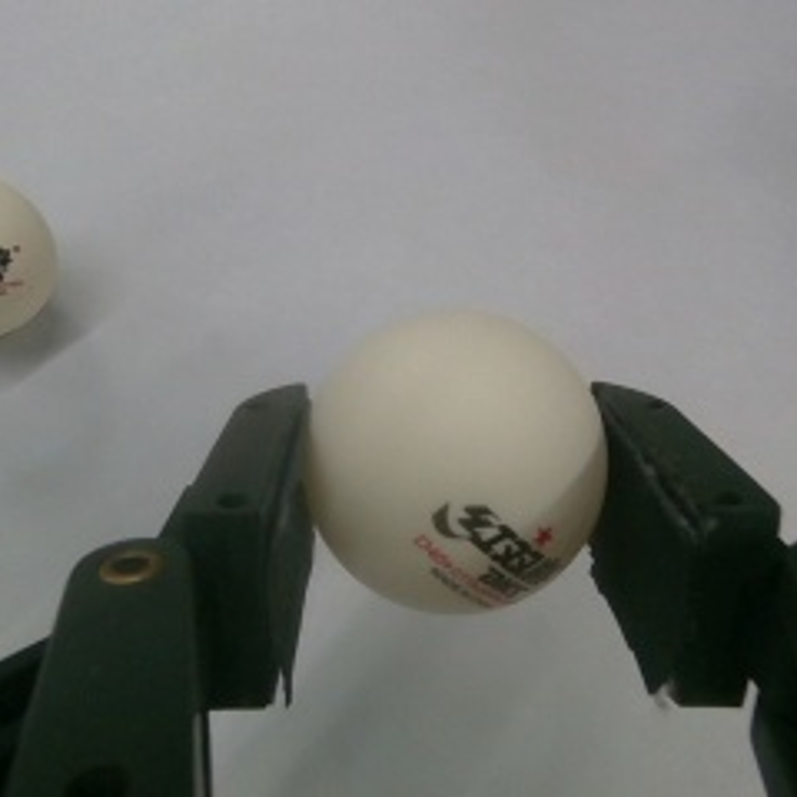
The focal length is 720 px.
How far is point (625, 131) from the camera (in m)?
0.28
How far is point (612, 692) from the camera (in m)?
0.17
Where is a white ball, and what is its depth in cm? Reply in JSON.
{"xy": [453, 440], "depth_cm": 6.8}
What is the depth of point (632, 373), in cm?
22.0
